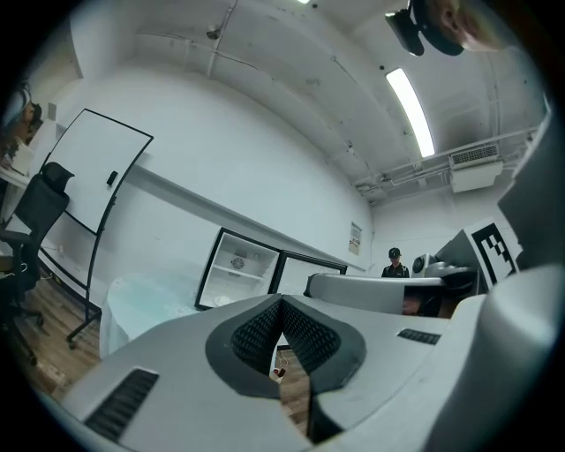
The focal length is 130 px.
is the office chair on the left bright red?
No, the office chair on the left is black.
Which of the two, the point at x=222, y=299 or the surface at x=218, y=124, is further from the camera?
surface at x=218, y=124
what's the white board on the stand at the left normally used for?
writing or drawing on with markers
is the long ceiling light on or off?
The long ceiling light is on.
